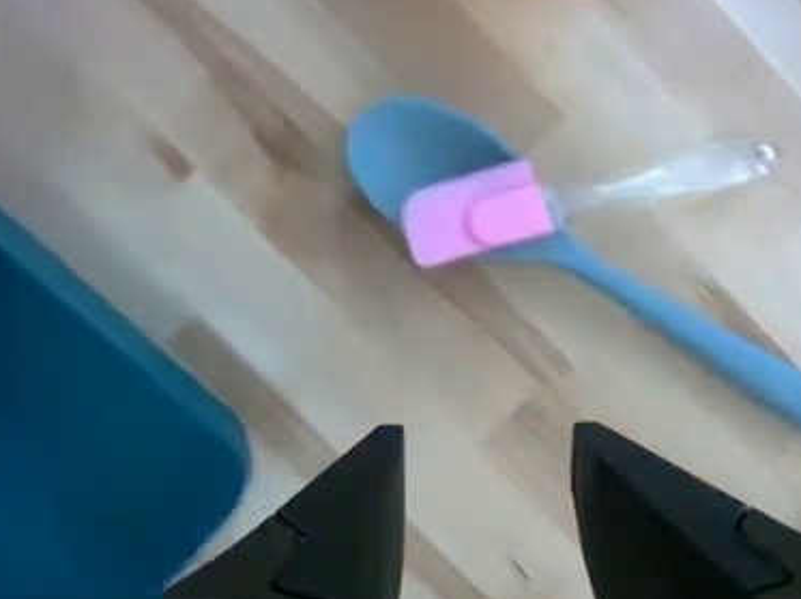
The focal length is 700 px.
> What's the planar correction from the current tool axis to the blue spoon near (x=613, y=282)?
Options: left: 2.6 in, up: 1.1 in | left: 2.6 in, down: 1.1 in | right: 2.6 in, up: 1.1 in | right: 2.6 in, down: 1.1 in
right: 2.6 in, down: 1.1 in
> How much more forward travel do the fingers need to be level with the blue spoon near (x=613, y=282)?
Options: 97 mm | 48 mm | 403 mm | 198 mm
198 mm
